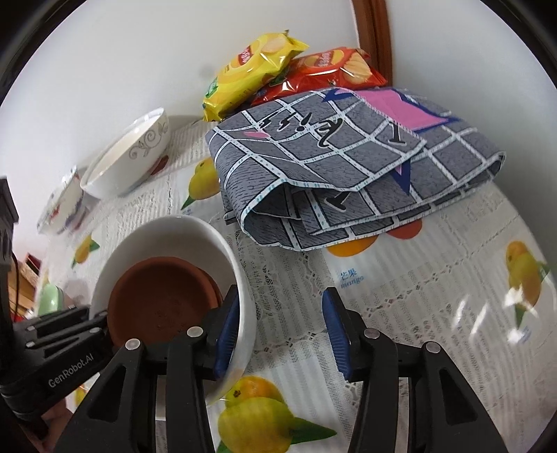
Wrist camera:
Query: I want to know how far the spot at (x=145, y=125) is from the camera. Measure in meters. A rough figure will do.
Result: The camera is 0.31 meters from the spot at (x=145, y=125).
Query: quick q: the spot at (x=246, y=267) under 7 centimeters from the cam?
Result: No.
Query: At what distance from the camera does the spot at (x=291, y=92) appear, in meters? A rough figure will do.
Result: The spot at (x=291, y=92) sits about 0.26 meters away.
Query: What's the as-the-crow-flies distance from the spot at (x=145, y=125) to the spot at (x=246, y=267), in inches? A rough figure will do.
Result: It's about 15 inches.
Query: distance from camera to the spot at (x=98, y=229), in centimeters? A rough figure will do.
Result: Its depth is about 25 centimeters.
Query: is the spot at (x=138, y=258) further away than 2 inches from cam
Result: Yes.
